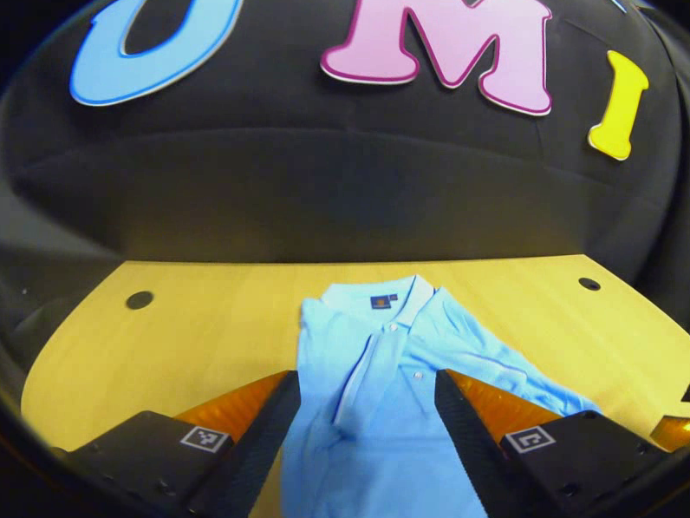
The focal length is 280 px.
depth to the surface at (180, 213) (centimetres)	37.2
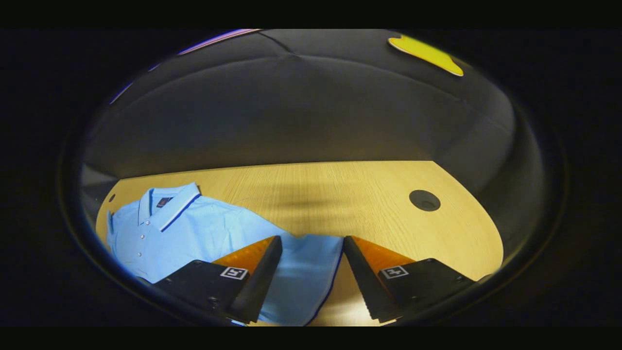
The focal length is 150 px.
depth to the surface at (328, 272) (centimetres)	12.1
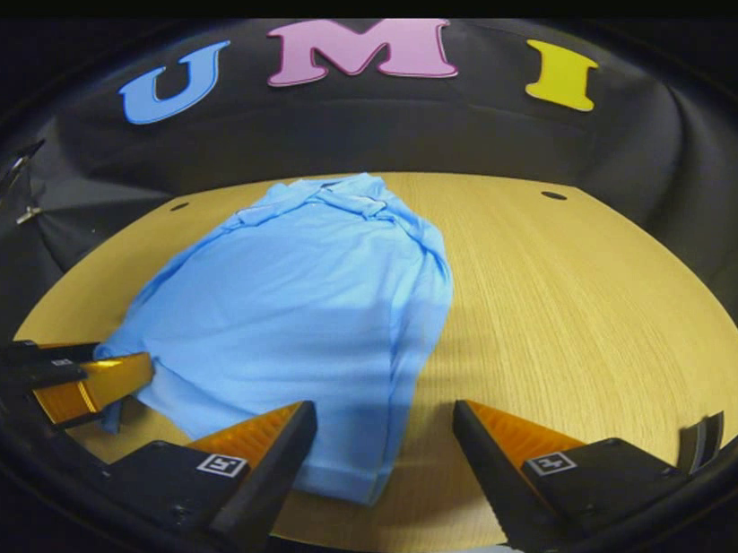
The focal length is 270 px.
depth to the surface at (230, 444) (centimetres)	7.8
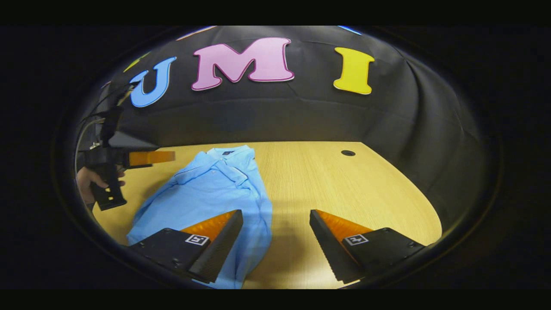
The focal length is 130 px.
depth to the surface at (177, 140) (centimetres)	55.6
